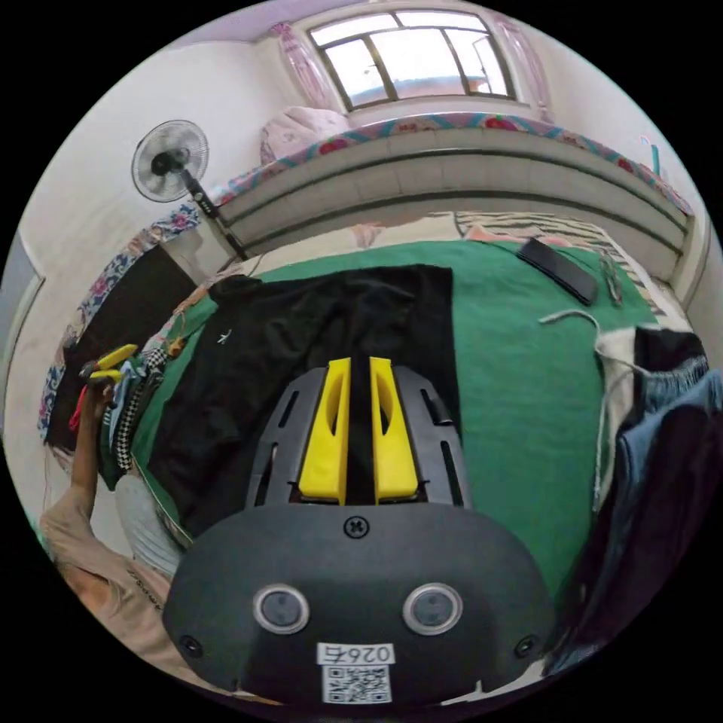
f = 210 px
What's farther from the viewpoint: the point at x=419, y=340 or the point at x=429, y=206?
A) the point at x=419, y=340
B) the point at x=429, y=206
B)
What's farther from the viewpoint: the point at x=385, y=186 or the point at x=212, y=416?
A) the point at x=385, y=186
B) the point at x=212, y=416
A)
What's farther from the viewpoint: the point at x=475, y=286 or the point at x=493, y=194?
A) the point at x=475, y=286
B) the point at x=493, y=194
B)
